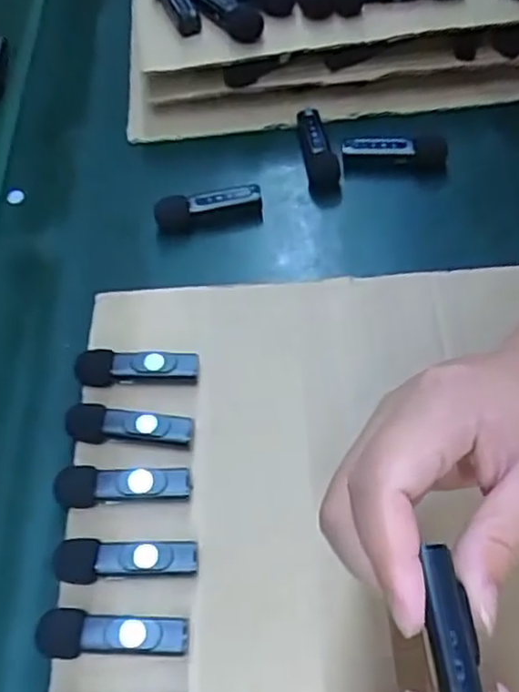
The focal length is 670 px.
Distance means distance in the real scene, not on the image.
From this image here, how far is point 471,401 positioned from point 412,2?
0.329 metres

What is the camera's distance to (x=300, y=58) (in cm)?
43.5

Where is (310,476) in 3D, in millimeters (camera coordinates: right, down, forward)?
(25, 64, 329)

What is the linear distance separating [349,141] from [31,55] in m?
0.290

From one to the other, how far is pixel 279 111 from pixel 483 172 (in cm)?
14.0

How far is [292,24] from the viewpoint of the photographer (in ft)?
1.431

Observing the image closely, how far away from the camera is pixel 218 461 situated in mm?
334

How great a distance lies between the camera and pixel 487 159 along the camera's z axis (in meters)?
0.431

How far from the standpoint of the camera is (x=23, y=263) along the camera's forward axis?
42.0 cm

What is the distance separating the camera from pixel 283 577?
0.304m

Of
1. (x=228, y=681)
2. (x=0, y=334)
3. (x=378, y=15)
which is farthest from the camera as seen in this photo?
(x=378, y=15)

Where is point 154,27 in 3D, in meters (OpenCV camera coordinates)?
(-0.068, -0.206, 0.445)

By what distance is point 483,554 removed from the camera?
0.660 feet

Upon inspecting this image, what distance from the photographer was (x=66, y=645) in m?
0.283

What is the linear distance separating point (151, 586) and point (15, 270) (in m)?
0.218

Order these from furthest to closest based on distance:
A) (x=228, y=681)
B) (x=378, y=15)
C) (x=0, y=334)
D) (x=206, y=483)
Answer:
(x=378, y=15), (x=0, y=334), (x=206, y=483), (x=228, y=681)

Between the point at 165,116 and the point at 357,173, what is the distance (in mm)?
134

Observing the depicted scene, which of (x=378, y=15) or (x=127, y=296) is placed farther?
(x=378, y=15)

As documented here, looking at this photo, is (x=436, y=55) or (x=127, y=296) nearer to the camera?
(x=127, y=296)

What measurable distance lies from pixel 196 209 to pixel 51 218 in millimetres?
98

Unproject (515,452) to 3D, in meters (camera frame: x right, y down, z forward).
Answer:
(0.083, 0.034, 0.215)

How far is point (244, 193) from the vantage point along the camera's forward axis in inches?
16.39

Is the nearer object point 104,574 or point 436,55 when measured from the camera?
point 104,574
